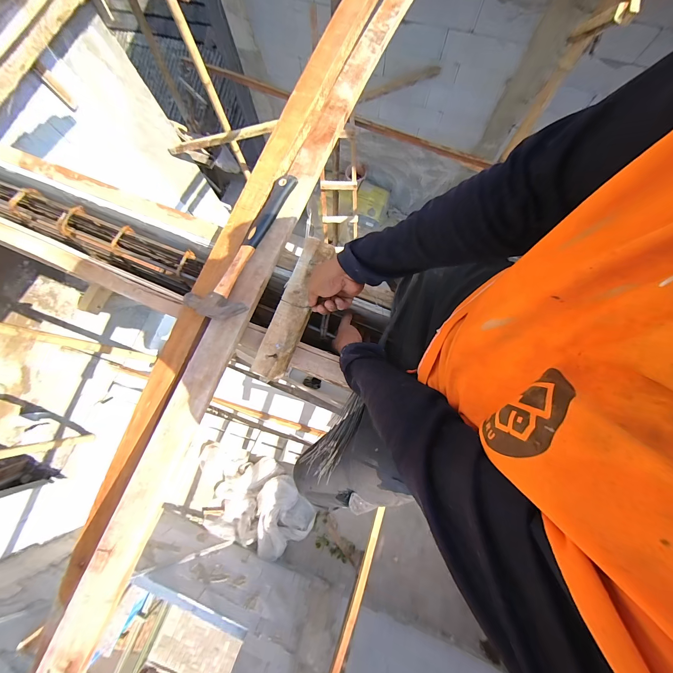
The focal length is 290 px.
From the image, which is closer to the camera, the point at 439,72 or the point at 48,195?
the point at 48,195

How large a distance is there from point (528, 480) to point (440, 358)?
0.24 m

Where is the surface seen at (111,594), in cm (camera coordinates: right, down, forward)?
(-35.4, 40.5, 45.5)

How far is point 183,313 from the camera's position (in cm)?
56.8

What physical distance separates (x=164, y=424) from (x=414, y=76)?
2.65 metres

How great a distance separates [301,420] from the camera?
2446 millimetres

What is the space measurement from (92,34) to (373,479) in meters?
2.31

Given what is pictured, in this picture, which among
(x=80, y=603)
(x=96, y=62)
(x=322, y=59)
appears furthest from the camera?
(x=96, y=62)

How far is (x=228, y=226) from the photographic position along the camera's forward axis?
58.7 centimetres

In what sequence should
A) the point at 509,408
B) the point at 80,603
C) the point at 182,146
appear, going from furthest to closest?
the point at 182,146, the point at 80,603, the point at 509,408

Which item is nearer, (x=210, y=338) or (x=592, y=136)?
(x=592, y=136)

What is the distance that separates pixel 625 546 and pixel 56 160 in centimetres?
234.8

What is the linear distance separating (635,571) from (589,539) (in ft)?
0.06

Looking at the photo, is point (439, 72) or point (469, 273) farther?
point (439, 72)

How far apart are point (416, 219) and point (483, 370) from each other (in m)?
0.21

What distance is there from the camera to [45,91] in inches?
53.61

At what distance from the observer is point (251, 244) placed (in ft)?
1.85

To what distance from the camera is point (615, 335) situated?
19.4 centimetres

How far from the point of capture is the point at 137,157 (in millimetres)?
1895

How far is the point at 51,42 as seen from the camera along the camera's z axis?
50.28 inches

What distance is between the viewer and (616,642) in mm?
118

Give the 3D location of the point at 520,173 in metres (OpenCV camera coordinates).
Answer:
(0.192, -0.171, 0.302)

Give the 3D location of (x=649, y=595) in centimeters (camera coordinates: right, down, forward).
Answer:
(12.7, 10.5, 11.7)
